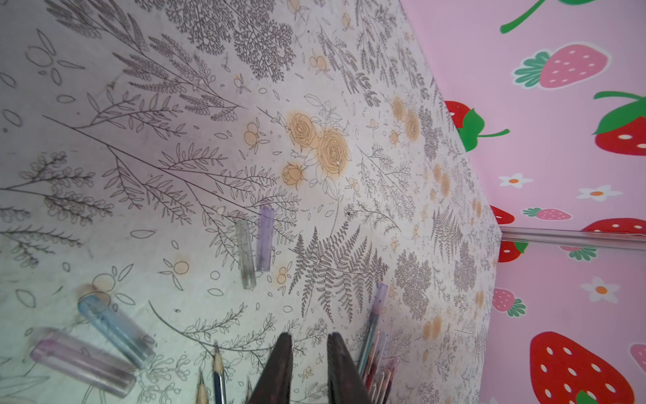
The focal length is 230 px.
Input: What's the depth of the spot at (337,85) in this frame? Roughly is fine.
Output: 9 in
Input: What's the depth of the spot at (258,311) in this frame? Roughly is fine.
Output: 7 in
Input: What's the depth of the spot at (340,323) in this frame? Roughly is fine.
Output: 9 in
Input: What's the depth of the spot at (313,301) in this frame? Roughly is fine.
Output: 8 in
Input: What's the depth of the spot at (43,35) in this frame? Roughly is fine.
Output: 4 in
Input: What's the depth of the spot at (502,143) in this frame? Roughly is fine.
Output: 19 in
